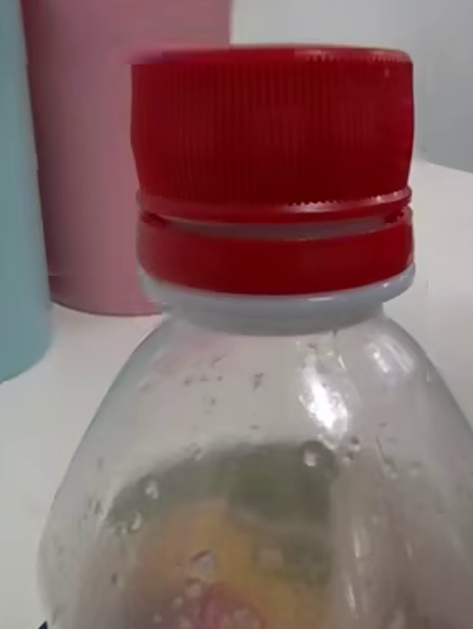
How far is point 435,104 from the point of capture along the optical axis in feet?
3.449

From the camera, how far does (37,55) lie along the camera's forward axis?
1.370 feet

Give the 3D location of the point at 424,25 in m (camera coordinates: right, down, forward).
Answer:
(0.267, -0.408, 0.944)

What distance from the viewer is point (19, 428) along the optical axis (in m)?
0.361

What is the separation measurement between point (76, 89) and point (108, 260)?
4.39 inches

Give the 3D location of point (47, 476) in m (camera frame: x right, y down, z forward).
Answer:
(-0.093, 0.080, 0.323)

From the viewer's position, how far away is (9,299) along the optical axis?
0.395 m

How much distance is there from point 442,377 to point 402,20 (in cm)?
65.3

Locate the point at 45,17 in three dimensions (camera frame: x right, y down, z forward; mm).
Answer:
(-110, -171, 407)

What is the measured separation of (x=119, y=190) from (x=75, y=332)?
0.338 feet

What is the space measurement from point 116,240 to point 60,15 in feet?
0.452

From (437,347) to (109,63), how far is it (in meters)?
0.282

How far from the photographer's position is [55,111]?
0.432 m

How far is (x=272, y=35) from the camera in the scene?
0.719 m

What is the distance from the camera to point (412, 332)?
1.563ft

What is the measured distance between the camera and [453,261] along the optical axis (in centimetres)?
61.7

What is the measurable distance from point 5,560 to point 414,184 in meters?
0.744

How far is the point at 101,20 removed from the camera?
40.4cm
